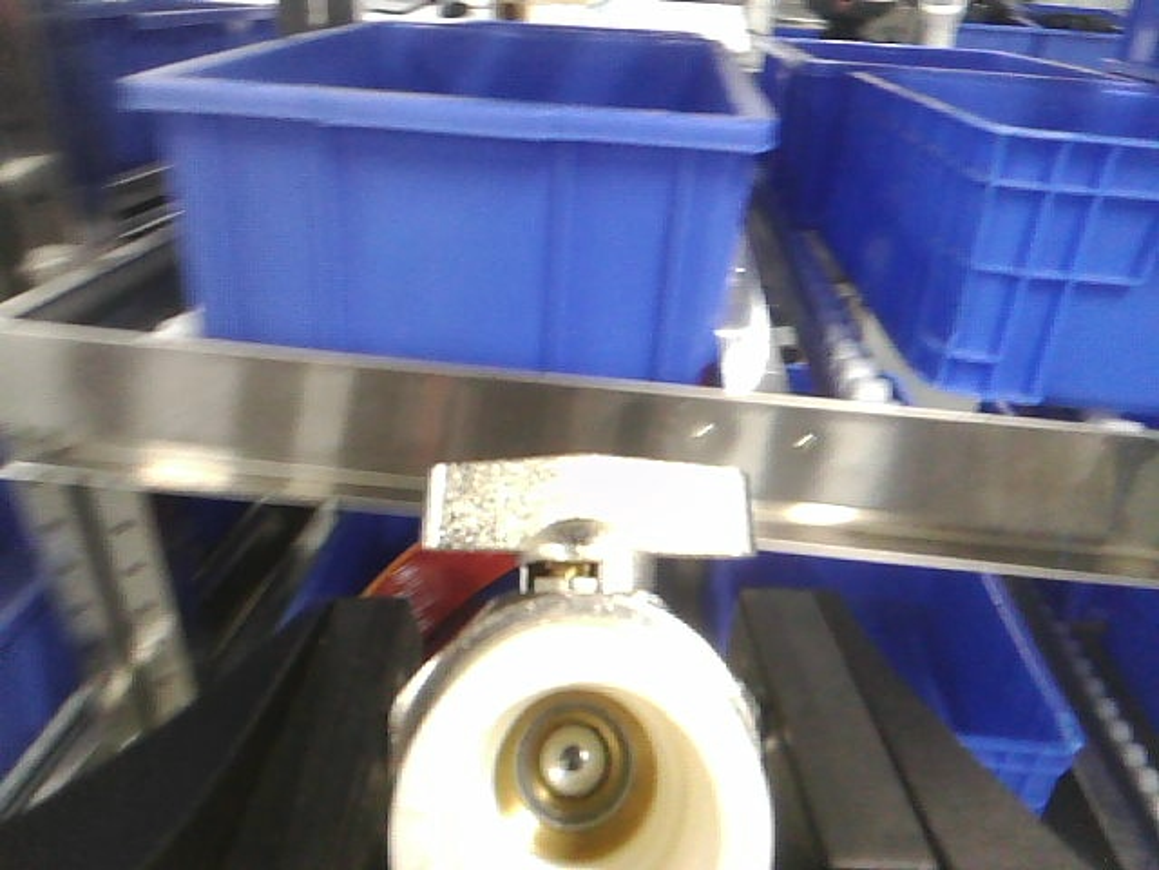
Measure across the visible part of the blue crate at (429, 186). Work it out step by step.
Real size ~ 33.1 cm
Opposite edges: (177, 165), (743, 214)
Size in the image = sqrt((743 - 177)**2 + (214 - 165)**2) = 568 px
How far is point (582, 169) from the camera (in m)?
0.473
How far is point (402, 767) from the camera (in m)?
0.092
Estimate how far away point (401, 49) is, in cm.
90.7
